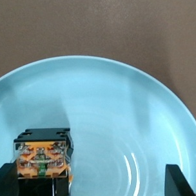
So how far away from us is the switch @ (44, 171) in this picture?
a: 0.248 m
b: 0.105 m
c: 0.161 m
Answer: c
In this picture, how far from the camera is the point at (165, 140)?
a: 0.338 m
b: 0.183 m
Answer: b
How far is the point at (60, 166) from me, looking through this camera?
a: 0.300 m
b: 0.559 m
c: 0.161 m
Answer: c
So how far away from us is the point at (101, 87) in this picture?
a: 0.177 m
b: 0.265 m
Answer: a
i need the depth for the point at (66, 80)
a: 0.282 m
b: 0.176 m
Answer: b
Depth to the point at (66, 187), please.
a: 0.165 m
b: 0.089 m
Answer: a
I'd like the distance from the camera to the point at (38, 3).
a: 0.302 m
b: 0.171 m
c: 0.097 m
Answer: b
